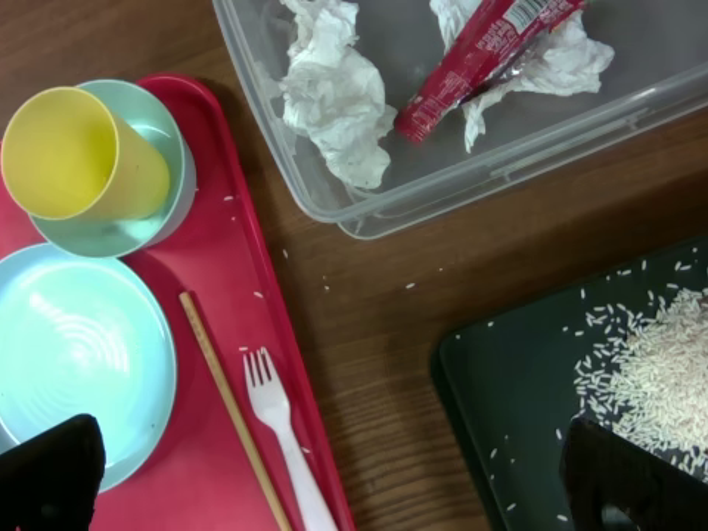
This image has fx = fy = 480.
Determine the left-right offset of the small yellow cup from the fingertips. (Unit: cm) Round it. Format: JSON Positive means right.
=> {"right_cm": -16}
do i go right to grab the black tray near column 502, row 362? Format: JSON
=> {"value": true}
At what distance from the camera does the small yellow cup appear? (Unit: cm) Round it. Format: JSON
=> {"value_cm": 31}
Say the depth of the black tray. (Unit: cm) Round it. Format: JSON
=> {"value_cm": 31}
